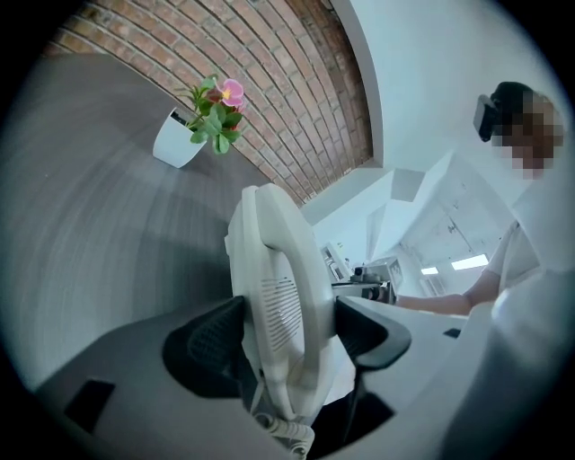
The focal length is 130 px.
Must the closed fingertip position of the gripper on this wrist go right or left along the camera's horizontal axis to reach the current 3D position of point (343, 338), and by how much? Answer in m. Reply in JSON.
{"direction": "right", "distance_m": 0.036}

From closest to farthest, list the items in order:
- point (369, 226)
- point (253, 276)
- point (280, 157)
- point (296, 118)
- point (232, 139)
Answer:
point (253, 276)
point (232, 139)
point (296, 118)
point (280, 157)
point (369, 226)

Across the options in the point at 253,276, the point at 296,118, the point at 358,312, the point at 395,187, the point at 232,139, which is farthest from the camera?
the point at 395,187

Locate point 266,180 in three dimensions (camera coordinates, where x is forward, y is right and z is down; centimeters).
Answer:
(64.5, -10.8, -25.2)

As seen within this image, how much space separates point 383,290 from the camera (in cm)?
21.2

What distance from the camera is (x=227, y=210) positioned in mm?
241

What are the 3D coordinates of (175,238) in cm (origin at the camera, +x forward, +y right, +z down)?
(12.6, -12.5, 0.9)

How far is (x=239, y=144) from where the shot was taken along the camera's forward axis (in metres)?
0.525

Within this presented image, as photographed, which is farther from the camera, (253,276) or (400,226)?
(400,226)

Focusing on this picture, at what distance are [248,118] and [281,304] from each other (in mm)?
647

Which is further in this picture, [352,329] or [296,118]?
[296,118]

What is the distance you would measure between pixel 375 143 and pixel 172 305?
3.462 ft

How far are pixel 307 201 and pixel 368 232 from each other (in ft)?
6.046

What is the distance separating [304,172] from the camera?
0.789 m

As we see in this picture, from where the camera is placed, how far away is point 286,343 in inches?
3.86

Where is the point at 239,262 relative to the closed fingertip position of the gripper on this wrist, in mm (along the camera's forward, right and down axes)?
(0, -49, -26)

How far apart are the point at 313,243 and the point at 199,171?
0.263 metres

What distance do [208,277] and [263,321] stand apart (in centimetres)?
8.6

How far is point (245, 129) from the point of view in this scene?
0.485 meters

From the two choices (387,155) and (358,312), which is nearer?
(358,312)

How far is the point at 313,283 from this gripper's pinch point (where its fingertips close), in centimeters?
2.6

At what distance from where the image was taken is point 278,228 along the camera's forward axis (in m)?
0.102

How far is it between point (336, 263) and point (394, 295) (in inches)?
57.51

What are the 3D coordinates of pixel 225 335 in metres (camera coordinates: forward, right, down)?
(0.074, -0.043, 0.071)

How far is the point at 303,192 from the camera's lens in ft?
3.029

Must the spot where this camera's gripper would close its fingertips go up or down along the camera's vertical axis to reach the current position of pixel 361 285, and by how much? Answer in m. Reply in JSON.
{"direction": "down", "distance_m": 0.041}

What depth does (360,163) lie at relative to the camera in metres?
0.866
